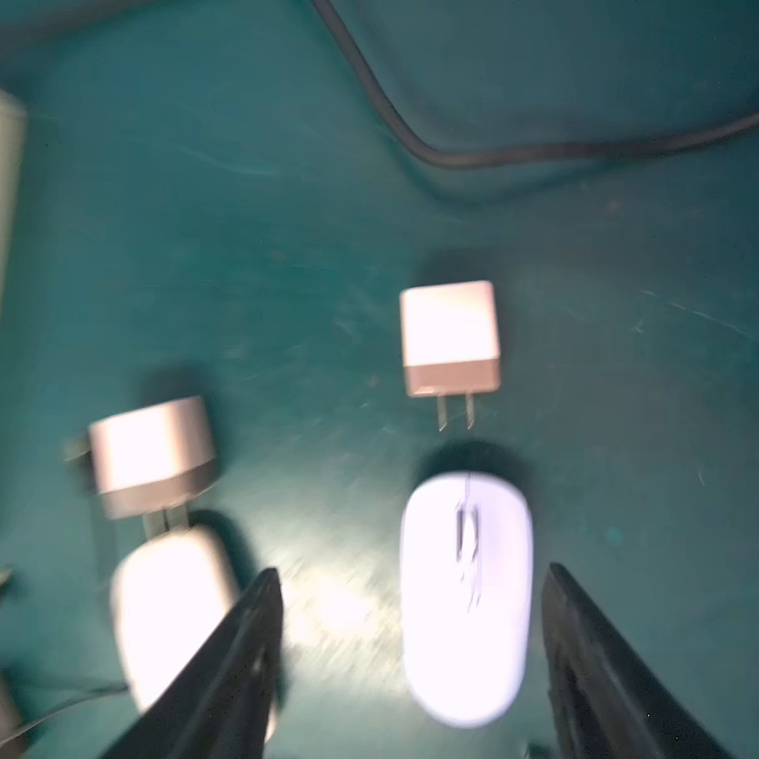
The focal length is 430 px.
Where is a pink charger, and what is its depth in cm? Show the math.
Position in the image: (450, 339)
Endpoints: (402, 360), (500, 351)
Apparent size = √((500 − 402)² + (360 − 351)²) = 98 px
Physical size ≈ 4.3 cm
Distance = focal length × physical size / apparent size = 430 × 4.3 / 98 = 18.9 cm
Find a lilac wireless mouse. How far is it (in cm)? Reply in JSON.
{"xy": [464, 596], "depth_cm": 18.6}
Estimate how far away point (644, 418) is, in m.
0.21
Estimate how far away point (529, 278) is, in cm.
21.1
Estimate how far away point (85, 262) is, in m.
0.23
